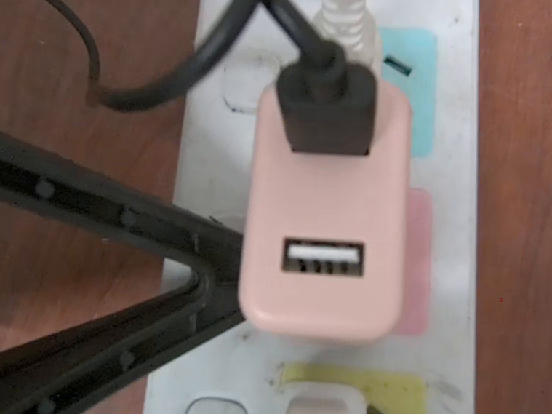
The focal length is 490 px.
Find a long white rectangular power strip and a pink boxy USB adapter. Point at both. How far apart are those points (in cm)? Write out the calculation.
Long white rectangular power strip: at (454, 179), depth ≈ 12.5 cm
Pink boxy USB adapter: at (326, 246), depth ≈ 7.5 cm
Difference in the image plane ≈ 3.6 cm
Depth difference = 12.5 - 7.5 = 5.0 cm
Straight-line distance = √(difference in the image plane² + depth difference²) = √(3.6² + 5.0²) = 6.2 cm
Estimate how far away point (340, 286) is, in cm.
7.4
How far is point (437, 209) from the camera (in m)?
0.124
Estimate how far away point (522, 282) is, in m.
0.145
